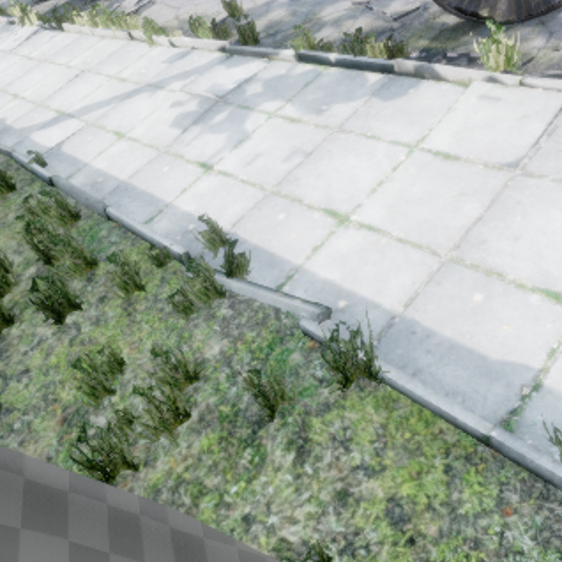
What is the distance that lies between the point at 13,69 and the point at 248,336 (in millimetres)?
9952

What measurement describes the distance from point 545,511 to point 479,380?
78cm

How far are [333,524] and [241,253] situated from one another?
2195 millimetres

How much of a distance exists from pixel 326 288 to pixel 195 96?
417 centimetres

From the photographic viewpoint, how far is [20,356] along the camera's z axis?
16.8 feet

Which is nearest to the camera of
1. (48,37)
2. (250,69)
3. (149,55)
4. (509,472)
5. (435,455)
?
(509,472)

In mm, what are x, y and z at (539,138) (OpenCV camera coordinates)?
(2131, -1178, 4474)

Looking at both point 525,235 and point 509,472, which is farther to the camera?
point 525,235

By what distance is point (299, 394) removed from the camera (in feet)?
12.3

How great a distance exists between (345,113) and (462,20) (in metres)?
1.93

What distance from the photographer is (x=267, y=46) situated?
303 inches

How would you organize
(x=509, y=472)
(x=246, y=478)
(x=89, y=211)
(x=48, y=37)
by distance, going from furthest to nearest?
(x=48, y=37) > (x=89, y=211) > (x=246, y=478) > (x=509, y=472)

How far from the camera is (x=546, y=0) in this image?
218 inches

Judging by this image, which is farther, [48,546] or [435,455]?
[435,455]

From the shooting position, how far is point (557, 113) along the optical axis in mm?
4536

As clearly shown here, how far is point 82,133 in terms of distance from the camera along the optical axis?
7962 millimetres

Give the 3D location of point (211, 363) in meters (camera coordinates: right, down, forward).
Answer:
(-0.50, 0.59, 4.23)

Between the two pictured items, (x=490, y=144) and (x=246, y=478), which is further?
(x=490, y=144)

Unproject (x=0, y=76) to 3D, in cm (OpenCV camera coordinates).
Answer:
(-558, -413, 1136)

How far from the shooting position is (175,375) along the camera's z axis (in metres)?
4.06

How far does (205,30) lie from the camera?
8.43m

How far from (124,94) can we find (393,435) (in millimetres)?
6925

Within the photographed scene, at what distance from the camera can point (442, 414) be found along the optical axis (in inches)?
126
